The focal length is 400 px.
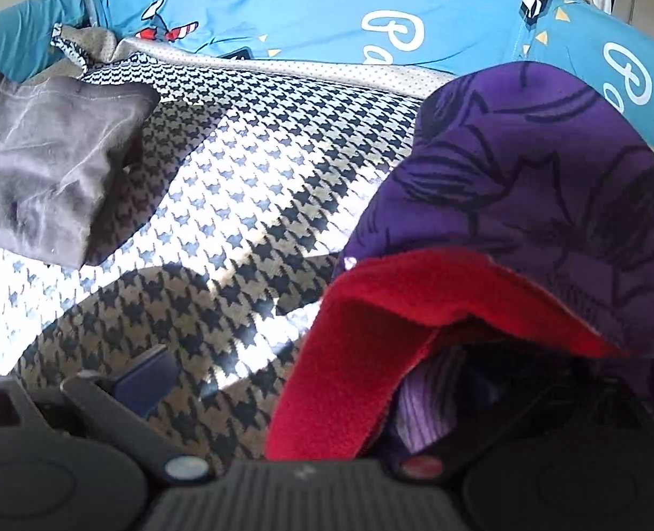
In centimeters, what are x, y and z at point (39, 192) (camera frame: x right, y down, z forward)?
(-22.3, -5.7, 24.9)

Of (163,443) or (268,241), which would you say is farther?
(268,241)

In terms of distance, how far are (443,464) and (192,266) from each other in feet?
0.768

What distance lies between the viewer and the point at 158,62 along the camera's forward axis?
1.782ft

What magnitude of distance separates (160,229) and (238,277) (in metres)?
0.081

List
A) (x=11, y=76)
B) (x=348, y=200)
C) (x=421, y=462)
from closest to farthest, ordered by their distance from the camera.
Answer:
(x=421, y=462)
(x=348, y=200)
(x=11, y=76)

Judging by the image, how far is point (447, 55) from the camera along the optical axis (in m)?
0.428

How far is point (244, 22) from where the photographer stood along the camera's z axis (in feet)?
1.586

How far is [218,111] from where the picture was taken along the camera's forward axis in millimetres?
412

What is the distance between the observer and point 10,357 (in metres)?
0.198

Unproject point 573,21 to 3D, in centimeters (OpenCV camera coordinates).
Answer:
(31.1, -29.7, 35.4)

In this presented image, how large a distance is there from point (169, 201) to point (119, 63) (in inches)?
17.61

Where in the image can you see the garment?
(536,187)

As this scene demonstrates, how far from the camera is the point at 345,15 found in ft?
1.454

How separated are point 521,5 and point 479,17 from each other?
0.196ft

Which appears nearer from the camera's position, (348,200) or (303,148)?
(348,200)

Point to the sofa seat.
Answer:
[241, 187]

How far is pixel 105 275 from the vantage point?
25.1cm

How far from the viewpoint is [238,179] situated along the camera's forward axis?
33.1 centimetres
